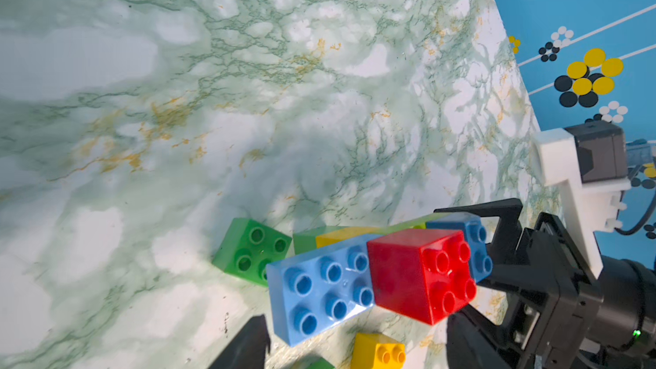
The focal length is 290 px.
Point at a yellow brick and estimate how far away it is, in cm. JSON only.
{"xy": [377, 351], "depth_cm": 23.2}
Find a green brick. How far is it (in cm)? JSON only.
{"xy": [254, 245], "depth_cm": 17.8}
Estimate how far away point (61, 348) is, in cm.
15.2
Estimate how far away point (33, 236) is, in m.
0.152
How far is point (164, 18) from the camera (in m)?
0.200
